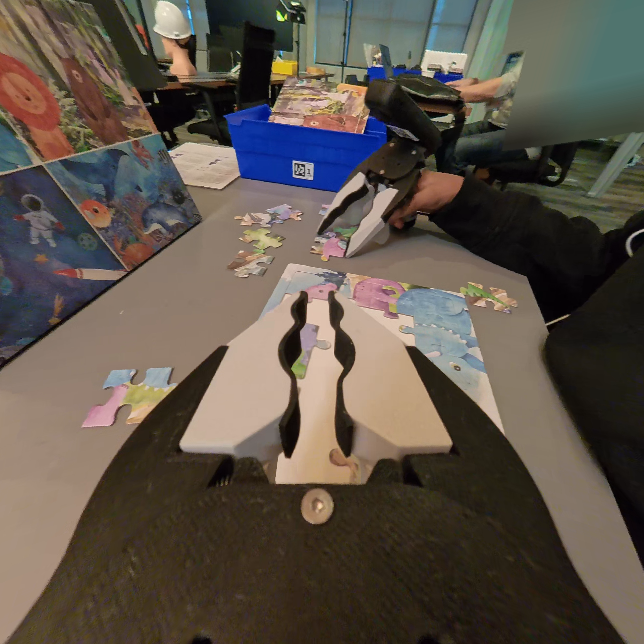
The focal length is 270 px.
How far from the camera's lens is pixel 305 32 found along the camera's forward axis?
194.95 inches

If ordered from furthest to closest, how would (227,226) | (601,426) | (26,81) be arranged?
(227,226) → (26,81) → (601,426)

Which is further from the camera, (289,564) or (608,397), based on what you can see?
(608,397)

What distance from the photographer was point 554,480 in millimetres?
179

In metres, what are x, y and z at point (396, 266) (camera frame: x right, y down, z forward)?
(0.099, -0.073, 0.355)

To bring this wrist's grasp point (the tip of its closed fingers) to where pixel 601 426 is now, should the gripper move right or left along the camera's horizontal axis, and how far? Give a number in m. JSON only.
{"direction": "right", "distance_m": 0.197}

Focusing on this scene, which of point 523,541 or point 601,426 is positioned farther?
point 601,426

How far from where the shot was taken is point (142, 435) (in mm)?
66

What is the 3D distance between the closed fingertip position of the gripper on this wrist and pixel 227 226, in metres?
0.312

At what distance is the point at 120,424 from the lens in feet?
0.609

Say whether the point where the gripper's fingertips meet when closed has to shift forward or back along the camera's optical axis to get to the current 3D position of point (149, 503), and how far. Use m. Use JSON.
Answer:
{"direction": "back", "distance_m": 0.099}

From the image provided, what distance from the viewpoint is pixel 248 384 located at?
80mm

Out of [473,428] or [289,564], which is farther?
[473,428]

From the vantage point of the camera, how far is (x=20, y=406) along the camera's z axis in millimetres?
189

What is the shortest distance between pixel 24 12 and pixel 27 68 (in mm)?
45

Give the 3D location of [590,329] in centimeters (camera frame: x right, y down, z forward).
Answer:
(23.4, 0.7, 23.6)

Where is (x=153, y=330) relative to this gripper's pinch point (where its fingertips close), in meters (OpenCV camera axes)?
(-0.155, 0.022, 0.095)

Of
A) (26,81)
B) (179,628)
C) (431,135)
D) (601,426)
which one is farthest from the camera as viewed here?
(431,135)

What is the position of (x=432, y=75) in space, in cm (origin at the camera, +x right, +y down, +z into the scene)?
(75.1, -167.0, 183.1)

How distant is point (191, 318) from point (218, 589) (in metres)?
0.251

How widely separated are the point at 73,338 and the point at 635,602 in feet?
1.347

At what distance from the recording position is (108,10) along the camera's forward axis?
32.2 cm

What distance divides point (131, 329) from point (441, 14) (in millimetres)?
7074

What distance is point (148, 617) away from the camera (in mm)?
38

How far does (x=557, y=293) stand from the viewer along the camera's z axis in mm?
368

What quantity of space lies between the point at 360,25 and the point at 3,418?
280.95 inches

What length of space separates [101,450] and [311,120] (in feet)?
2.273
